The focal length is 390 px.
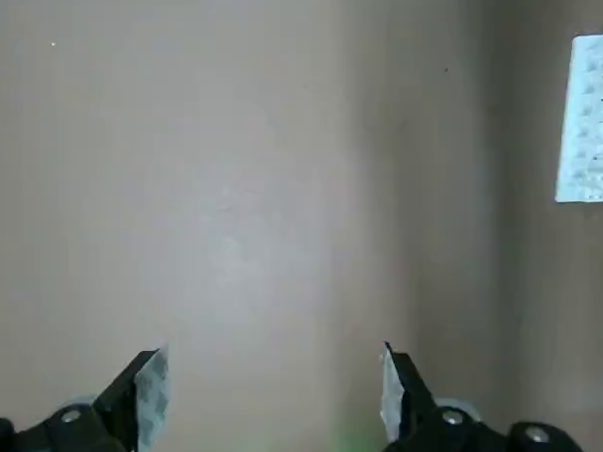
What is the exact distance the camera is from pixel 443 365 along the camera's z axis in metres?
0.617

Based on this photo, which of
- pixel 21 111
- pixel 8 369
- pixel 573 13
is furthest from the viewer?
pixel 8 369

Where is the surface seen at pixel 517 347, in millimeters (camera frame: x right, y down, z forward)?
(343, 193, 607)

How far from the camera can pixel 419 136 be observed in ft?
1.787

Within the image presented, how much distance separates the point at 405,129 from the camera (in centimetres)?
54.3

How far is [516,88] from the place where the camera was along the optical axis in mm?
528

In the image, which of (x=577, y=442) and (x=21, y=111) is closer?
(x=21, y=111)

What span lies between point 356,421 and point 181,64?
62.2 centimetres

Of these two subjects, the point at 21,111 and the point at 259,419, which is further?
the point at 259,419

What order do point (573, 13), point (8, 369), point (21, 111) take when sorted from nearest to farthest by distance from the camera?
point (573, 13) < point (21, 111) < point (8, 369)

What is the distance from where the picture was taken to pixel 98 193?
1.874 feet

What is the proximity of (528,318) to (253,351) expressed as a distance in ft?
1.431

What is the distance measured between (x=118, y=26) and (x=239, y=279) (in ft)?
1.290

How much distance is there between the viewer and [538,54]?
0.519 metres

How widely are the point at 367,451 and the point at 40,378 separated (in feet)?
1.886

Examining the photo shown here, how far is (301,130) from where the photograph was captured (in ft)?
1.793

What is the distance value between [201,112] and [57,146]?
0.222 meters

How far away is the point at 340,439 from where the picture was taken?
65.2 cm

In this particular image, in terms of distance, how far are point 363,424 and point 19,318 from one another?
598 mm

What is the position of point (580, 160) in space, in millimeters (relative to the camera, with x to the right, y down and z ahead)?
(392, -93, 541)

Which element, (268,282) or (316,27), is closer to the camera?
(316,27)

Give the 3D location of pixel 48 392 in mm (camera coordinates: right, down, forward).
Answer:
(-436, 286, 645)

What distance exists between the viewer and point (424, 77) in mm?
528
